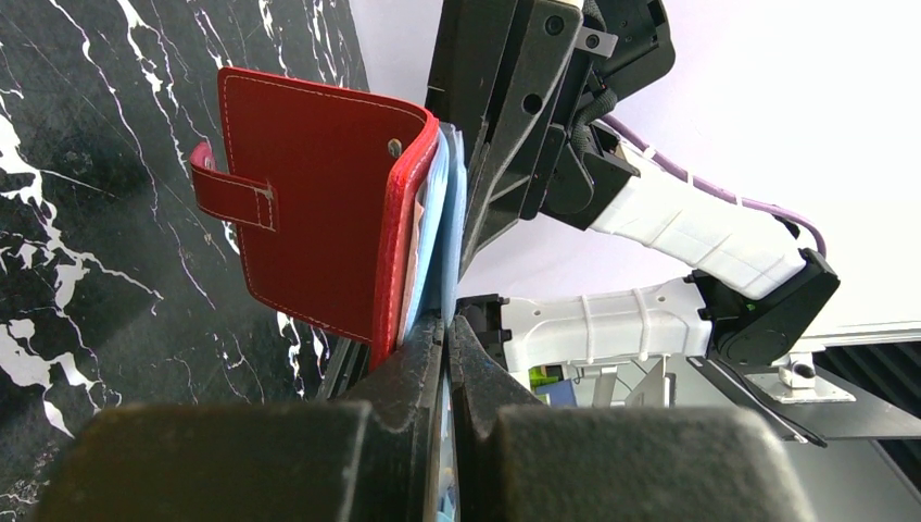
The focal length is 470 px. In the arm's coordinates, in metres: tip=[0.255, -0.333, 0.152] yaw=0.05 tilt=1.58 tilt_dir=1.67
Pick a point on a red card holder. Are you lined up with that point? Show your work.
Red card holder: pixel (315, 195)
Spot straight below the gripper: (55, 357)
Offset right in the image ≈ -0.023 m (as if seen from straight overhead; perspective puts the point's pixel right of the landing spot)
Offset up in the image ≈ 0.043 m
Image right, in the arm's axes = (cos(yaw), sin(yaw)) = (cos(0.05), sin(0.05)) = (0.999, 0.050)
Image up, in the arm's axes = (-sin(yaw), cos(yaw)) = (-0.050, 0.999)
Move = offset right × image right + offset up × image up = -0.023 × (0.999, 0.050) + 0.043 × (-0.050, 0.999) = (-0.025, 0.042) m
Target = tip + move = (0.255, -0.333) + (-0.025, 0.042) = (0.230, -0.291) m
Length of the move = √((-0.025)² + 0.042²) = 0.049 m
Lined up (within 0.02 m)? 0.049 ≥ 0.02, so no
